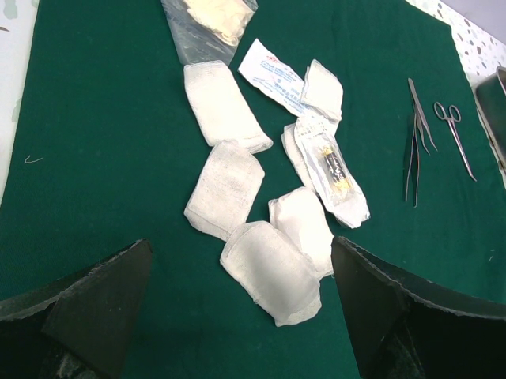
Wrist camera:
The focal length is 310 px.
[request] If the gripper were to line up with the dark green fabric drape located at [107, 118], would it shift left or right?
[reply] Left.
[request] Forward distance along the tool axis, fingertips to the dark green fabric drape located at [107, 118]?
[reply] 3.8 inches.
